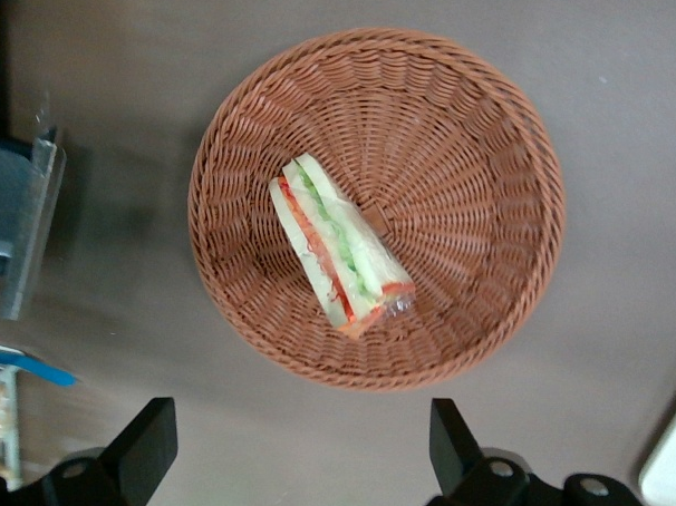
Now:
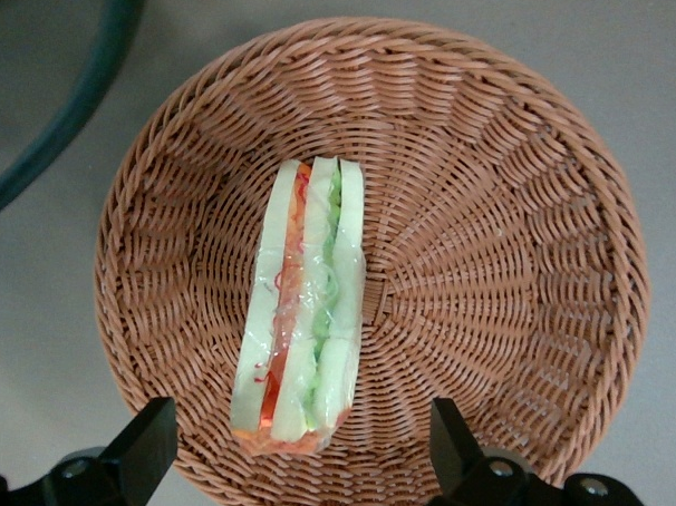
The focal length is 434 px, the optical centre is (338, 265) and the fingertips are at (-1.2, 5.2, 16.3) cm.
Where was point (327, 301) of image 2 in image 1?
[339, 238]
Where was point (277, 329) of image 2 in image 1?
[325, 270]
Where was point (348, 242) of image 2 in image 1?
[330, 199]
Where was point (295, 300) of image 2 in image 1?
[324, 251]
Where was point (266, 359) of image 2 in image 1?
[330, 288]
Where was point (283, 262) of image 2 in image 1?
[306, 237]
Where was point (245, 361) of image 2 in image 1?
[320, 296]
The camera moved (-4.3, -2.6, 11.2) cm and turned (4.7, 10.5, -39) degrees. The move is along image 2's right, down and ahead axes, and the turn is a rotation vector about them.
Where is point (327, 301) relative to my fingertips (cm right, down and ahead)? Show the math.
Same point in image 1: (339, 238)
Lens distortion: small
Without the rotation = (339, 238) rotated by (-4.7, -10.5, 39) degrees = (270, 251)
Shift in x = 270 - 327 = -57 px
Pixels from centre = 270 - 338 = -68 px
Depth = (focal length * move right - pixels from centre * move ahead) / shift = (434 * (-4.3) - (-68) * 11.2) / (-57) = (-1866.2 - (-761.6)) / (-57) = -1104.6 / (-57) = 19.4 cm
Right of the camera = (x - centre x) * depth / focal length = (327 - 338) * 19.4 / 434 = -0.5 cm
Down from the camera = (y - centre y) * depth / focal length = (301 - 265) * 19.4 / 434 = 1.6 cm
From the fingertips = (right, down, depth) - fingertips = (-0.5, 1.6, 19.4) - (-1.2, 5.2, 16.3) = (0.7, -3.6, 3.1) cm
Between the fingers? no
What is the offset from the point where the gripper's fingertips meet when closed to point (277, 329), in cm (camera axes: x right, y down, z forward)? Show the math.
Same point in image 1: (325, 270)
Lens distortion: small
Without the rotation = (325, 270) rotated by (-4.7, -10.5, 39) degrees = (238, 267)
Shift in y = 267 - 329 = -62 px
Pixels from centre = 267 - 265 = 2 px
Depth = (focal length * move down - pixels from centre * move ahead) / shift = (434 * (-2.6) - 2 * 11.2) / (-62) = (-1128.4 - 22.4) / (-62) = -1150.8 / (-62) = 18.6 cm
Right of the camera = (x - centre x) * depth / focal length = (277 - 338) * 18.6 / 434 = -2.6 cm
Down from the camera = (y - centre y) * depth / focal length = (329 - 265) * 18.6 / 434 = 2.7 cm
From the fingertips = (right, down, depth) - fingertips = (-2.6, 2.7, 18.6) - (-1.2, 5.2, 16.3) = (-1.4, -2.5, 2.3) cm
Between the fingers? no
